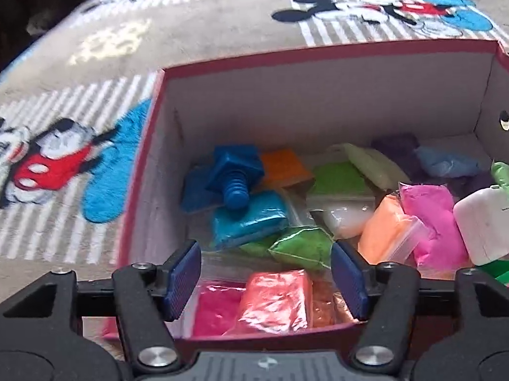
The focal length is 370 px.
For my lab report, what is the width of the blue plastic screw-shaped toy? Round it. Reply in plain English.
The real-world width of the blue plastic screw-shaped toy is close to 0.03 m.

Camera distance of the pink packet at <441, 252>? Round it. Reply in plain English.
The pink packet at <441, 252> appears at a camera distance of 0.20 m.

